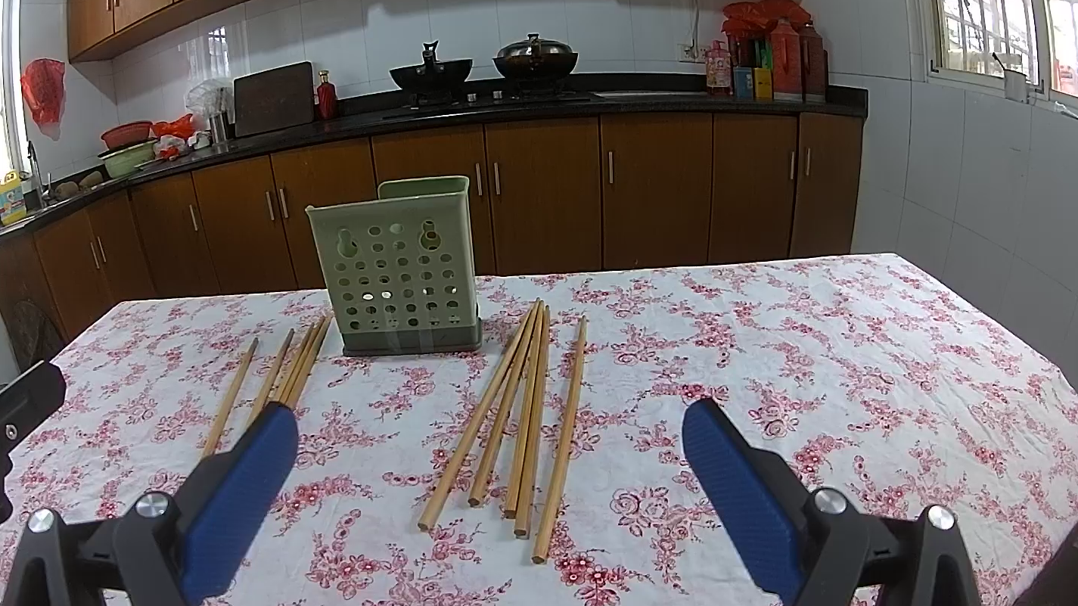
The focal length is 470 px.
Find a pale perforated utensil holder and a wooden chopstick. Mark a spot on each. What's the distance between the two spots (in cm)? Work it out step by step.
Pale perforated utensil holder: at (395, 256), depth ≈ 37.1 cm
Wooden chopstick: at (579, 349), depth ≈ 39.0 cm
Gap across the image ≈ 17.2 cm
Depth gap = 39.0 − 37.1 = 1.9 cm
Straight-line distance = √(gap across the image² + depth gap²) = √(17.2² + 1.9²) = 17.3 cm
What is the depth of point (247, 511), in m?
0.079
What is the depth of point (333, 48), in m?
1.823
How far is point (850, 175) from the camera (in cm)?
144.6
